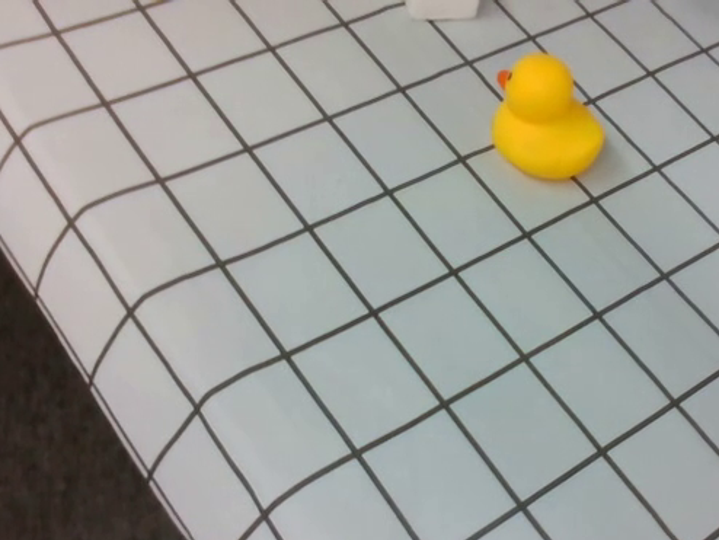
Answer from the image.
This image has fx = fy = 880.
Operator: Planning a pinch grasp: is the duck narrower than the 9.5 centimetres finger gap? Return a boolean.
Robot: True
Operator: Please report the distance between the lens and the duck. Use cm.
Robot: 38 centimetres.
